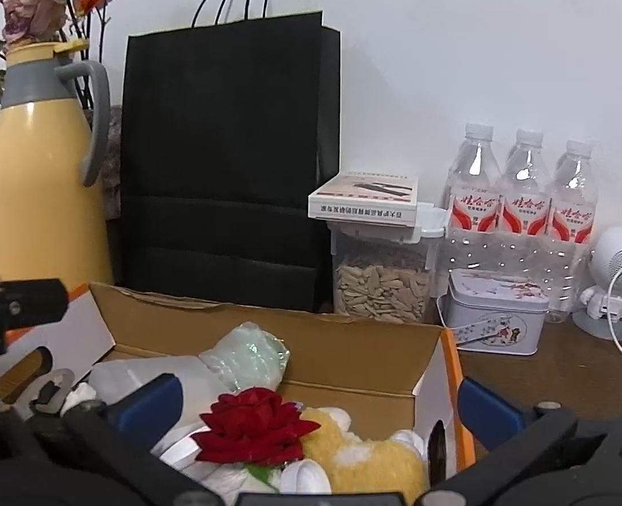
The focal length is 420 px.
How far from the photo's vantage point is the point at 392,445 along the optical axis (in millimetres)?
203

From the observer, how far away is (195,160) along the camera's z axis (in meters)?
0.459

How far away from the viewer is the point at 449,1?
43.2cm

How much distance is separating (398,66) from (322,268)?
0.867 feet

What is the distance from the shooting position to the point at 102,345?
0.369 m

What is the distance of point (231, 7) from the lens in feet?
1.628

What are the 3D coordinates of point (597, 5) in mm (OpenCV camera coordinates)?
(361, -324, 377)

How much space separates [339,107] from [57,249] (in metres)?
0.364

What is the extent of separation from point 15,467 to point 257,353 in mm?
255

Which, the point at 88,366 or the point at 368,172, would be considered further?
the point at 368,172

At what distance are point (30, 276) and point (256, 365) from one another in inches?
10.56

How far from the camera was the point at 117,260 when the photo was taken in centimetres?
52.4

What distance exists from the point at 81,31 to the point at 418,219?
42.2 centimetres

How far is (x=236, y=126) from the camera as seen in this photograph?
0.434 meters

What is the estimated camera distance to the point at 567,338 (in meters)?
0.432

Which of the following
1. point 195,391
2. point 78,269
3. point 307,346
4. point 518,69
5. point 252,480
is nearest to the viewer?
point 252,480

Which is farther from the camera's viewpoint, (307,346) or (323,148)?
(323,148)

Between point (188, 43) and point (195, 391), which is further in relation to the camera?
point (188, 43)

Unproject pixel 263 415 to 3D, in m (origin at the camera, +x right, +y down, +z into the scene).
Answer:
(-0.023, 0.076, 0.188)

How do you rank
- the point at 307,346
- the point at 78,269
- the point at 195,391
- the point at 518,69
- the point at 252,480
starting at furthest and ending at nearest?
the point at 518,69 > the point at 78,269 > the point at 307,346 > the point at 195,391 > the point at 252,480

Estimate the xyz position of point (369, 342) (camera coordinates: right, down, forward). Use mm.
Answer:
(46, 70, 324)

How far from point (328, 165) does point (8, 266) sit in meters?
0.373

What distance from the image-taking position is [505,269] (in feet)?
1.525
